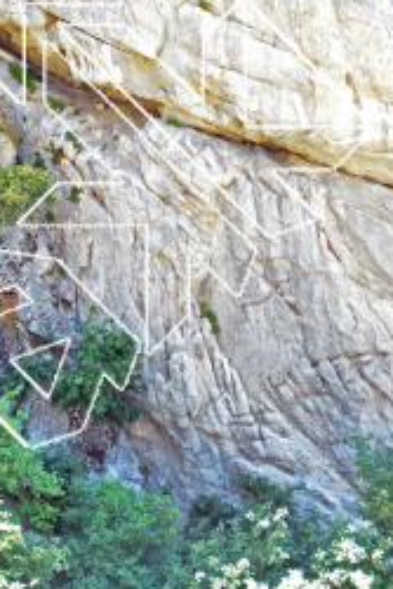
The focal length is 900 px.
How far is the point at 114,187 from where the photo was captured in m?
16.2

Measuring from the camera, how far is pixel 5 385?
1512 centimetres

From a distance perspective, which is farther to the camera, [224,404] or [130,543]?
[224,404]

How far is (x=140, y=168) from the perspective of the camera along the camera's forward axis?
53.1 feet

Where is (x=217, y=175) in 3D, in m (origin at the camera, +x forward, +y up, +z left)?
(15.86, 2.11, -0.38)

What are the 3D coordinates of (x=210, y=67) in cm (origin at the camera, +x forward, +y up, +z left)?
(1544, 397, -25)

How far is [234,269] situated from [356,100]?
11.9 feet

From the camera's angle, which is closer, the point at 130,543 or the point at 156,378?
the point at 130,543

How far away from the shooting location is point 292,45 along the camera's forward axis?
15013 mm

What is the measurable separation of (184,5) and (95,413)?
7082 millimetres

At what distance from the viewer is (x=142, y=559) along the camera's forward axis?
40.9ft

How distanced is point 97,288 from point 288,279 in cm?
338

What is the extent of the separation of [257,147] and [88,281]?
387 cm

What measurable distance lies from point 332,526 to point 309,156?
636 centimetres

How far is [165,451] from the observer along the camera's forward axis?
1597 cm

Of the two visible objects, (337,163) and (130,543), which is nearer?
(130,543)

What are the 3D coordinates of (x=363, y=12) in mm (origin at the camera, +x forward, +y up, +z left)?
(14643, 4704, -2814)

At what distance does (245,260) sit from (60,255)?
341 cm

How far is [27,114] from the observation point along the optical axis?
55.1 ft

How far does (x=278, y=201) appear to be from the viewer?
1581 cm

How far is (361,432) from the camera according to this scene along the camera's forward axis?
15.4 m
